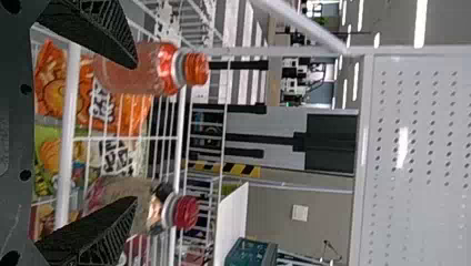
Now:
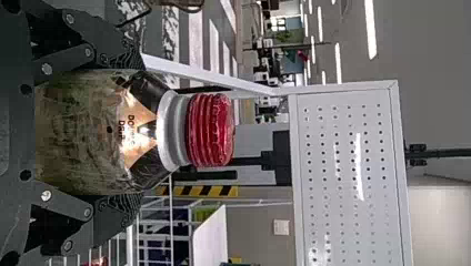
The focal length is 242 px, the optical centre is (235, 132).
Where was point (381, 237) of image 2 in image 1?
[454, 220]
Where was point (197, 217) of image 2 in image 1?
[219, 191]
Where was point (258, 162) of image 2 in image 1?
[288, 143]
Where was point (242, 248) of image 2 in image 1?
[258, 229]
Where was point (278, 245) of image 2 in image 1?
[294, 230]
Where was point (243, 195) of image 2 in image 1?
[265, 176]
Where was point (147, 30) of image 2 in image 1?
[185, 0]
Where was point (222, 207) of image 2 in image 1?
[245, 185]
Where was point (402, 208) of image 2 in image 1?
out of view
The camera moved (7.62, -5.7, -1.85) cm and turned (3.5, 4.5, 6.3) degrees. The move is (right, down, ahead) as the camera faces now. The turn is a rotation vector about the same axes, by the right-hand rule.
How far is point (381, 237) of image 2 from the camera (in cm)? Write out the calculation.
In image 1: (454, 220)
Lens distortion: small
Without the rotation = (454, 220) rotated by (-3.5, -4.5, -6.3) degrees = (434, 208)
Disparity in x = 434 - 381 = 53 px
Pixels from centre = 434 - 235 = 199 px
Depth = (focal length * move right - pixels from centre * move ahead) / disparity = (242 * 7.62 - 199 * (-1.85)) / 53 = (1844.04 - (-368.15)) / 53 = 2212.19 / 53 = 41.7 cm
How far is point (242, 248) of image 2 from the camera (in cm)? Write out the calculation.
In image 1: (258, 229)
Lens distortion: small
Without the rotation = (258, 229) rotated by (-3.5, -4.5, -6.3) degrees = (251, 244)
Disparity in x = 251 - 242 = 9 px, too small to triangulate
Depth ≈ 214.1 cm
